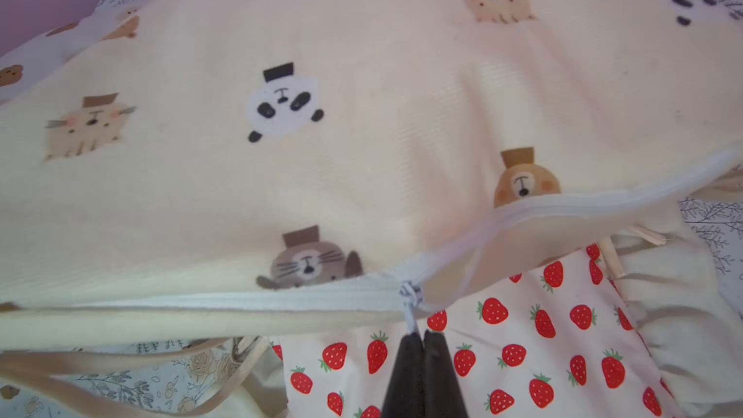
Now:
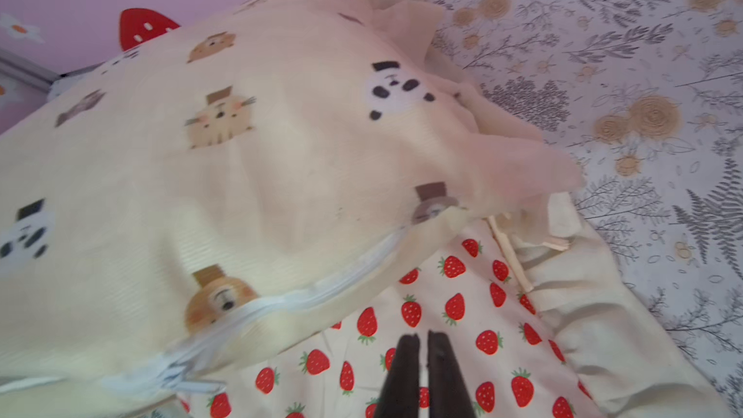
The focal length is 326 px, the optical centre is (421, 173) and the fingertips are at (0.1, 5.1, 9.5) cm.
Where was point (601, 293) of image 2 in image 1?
[695, 297]
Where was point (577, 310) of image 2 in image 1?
[663, 308]
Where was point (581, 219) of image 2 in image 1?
[682, 219]
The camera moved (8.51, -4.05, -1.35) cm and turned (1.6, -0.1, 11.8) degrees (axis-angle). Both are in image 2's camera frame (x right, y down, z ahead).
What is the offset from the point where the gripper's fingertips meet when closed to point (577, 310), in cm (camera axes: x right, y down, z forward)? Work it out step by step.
Same point in image 1: (663, 308)
Lens distortion: small
Without the rotation = (663, 308) rotated by (-1.6, 0.1, -11.8) degrees = (690, 266)
Parallax in x = 690 - 577 = 113 px
Pixels from centre = 690 - 421 = 269 px
Depth = (focal length × move right - pixels from centre × move ahead) / parallax = (326 × 8.51 - 269 × (-1.35)) / 113 = (2774.26 - (-363.15)) / 113 = 3137.41 / 113 = 27.8 cm
Right of the camera ≈ 13.3 cm
Down from the camera ≈ 10.8 cm
Offset = (right, down, depth) - fingertips = (13.3, 10.8, 27.8) - (0.1, 5.1, 9.5) = (13.2, 5.7, 18.3) cm
Between the fingers? no
